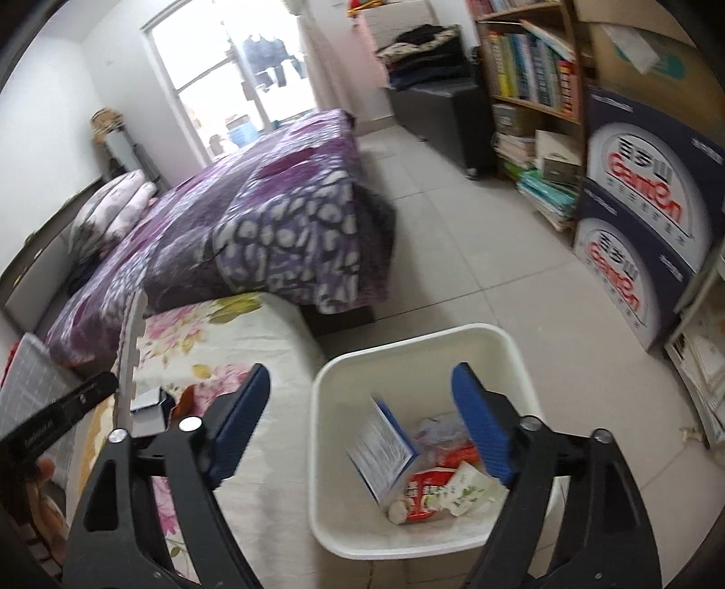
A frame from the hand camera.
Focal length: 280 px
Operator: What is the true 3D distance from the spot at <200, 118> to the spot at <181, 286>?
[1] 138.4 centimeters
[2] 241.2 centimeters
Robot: 2
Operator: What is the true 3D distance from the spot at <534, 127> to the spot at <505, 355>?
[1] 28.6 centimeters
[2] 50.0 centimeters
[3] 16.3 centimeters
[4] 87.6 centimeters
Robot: 4
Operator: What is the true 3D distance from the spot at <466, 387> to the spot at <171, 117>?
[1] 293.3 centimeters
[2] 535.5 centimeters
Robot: 1
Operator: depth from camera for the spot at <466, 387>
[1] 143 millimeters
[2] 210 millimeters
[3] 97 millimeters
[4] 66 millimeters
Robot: 3
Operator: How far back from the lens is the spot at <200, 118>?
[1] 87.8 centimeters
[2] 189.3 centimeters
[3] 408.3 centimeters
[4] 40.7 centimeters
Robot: 2
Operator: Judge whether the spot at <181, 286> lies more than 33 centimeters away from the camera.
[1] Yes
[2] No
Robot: 1
